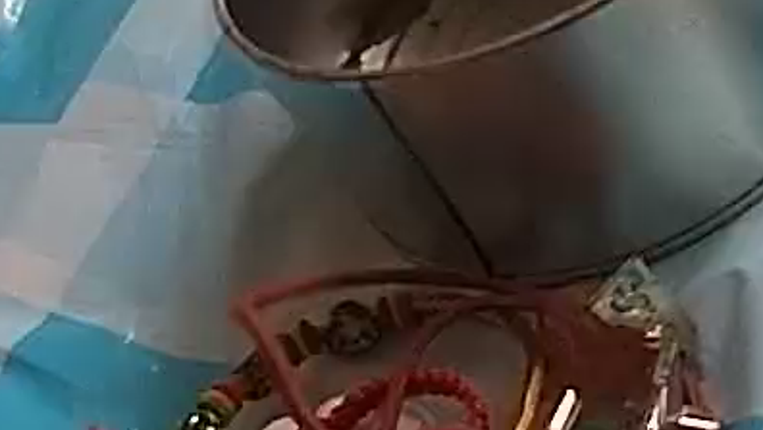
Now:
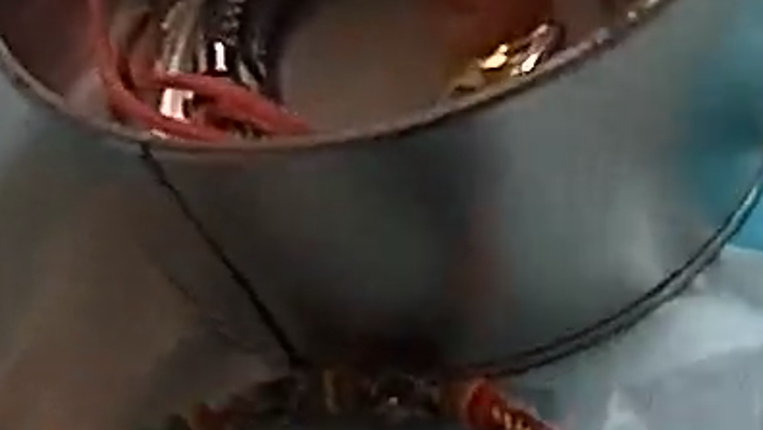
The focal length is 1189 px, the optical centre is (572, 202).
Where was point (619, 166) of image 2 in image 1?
[713, 65]
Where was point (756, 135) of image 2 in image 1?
out of view
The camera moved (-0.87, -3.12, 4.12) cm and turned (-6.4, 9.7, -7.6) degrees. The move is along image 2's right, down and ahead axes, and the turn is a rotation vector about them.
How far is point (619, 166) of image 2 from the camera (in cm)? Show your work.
Same point in image 1: (713, 65)
Lens distortion: small
Corrected for the turn = (713, 65) rotated by (6.4, -9.7, 7.6) degrees = (538, -64)
Parallax in y = -64 - 166 = -230 px
Pixels from centre = -64 - 202 = -266 px
Depth = (focal length · move down - pixels from centre · move ahead) / parallax = (1189 · (-3.12) - (-266) · 4.12) / (-230) = (-3709.68 - (-1095.92)) / (-230) = -2613.76 / (-230) = 11.4 cm
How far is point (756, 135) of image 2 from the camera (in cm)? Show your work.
Same point in image 1: out of view, so can't triangulate
Depth by eye ≈ 13.7 cm
